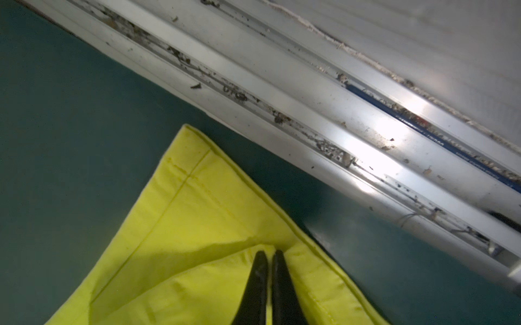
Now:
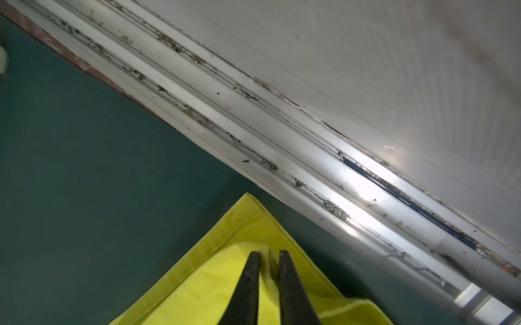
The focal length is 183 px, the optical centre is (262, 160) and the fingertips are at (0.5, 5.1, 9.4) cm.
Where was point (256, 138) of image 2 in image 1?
[214, 58]
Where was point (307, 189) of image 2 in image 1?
[291, 127]
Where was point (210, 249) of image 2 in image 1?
[151, 217]
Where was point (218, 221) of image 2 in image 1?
[153, 175]
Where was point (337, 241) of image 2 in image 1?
[336, 195]
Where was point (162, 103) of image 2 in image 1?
[67, 8]
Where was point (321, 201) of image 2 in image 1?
[312, 142]
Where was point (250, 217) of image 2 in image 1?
[196, 164]
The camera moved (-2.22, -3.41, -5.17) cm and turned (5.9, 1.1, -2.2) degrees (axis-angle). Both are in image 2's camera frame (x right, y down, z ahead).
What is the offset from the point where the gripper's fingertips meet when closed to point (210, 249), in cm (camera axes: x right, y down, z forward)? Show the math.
Same point in image 1: (151, 217)
Lens distortion: small
With the camera's turn undone = (151, 217) rotated by (-5.9, -1.1, 2.2) degrees = (139, 235)
Parallax in x = 139 − 210 = -71 px
Pixels from centre = 139 − 262 = -123 px
Depth = (focal length × move right − pixels from centre × move ahead) / parallax = (183 × (-2.22) − (-123) × (-5.17)) / (-71) = (-406.26 − 635.91) / (-71) = -1042.17 / (-71) = 14.7 cm
Right of the camera ≈ -4.1 cm
Down from the camera ≈ 6.6 cm
From the fingertips = (right, down, depth) − fingertips = (-4.1, 6.6, 14.7) − (0.5, 5.1, 9.4) = (-4.6, 1.5, 5.3) cm
Between the fingers? no
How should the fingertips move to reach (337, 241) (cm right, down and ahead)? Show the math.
Same point in image 1: (336, 195)
Lens distortion: small, but non-square pixels can throw off triangulation
Depth ≈ 15.1 cm
Right of the camera ≈ 6.2 cm
Down from the camera ≈ 6.3 cm
From the fingertips = (right, down, depth) − fingertips = (6.2, 6.3, 15.1) − (0.5, 5.1, 9.4) = (5.7, 1.2, 5.7) cm
Between the fingers? no
